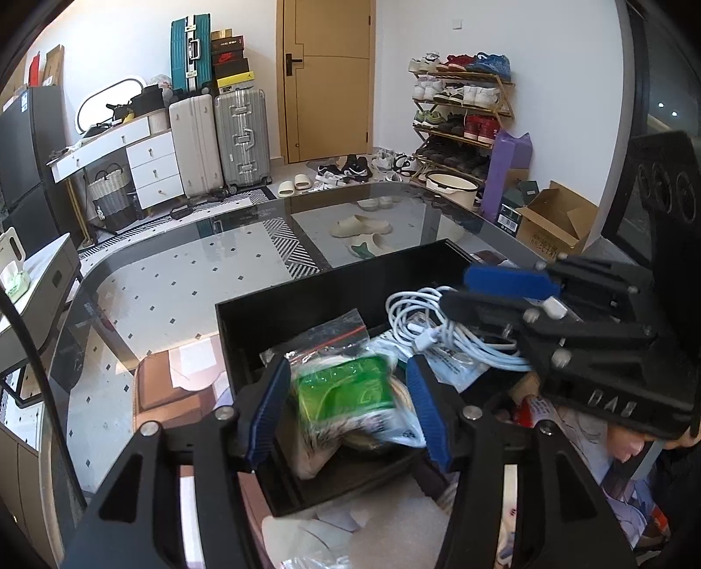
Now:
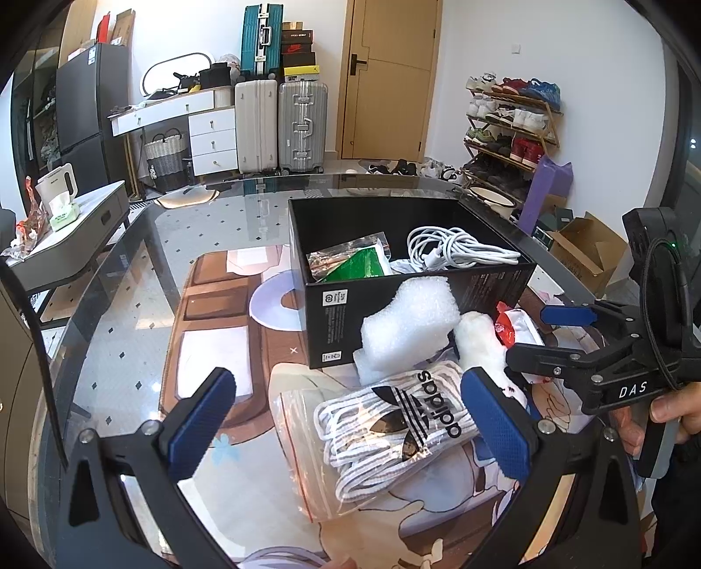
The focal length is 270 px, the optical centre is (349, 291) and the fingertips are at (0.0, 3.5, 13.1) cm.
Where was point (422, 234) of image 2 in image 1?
[403, 300]
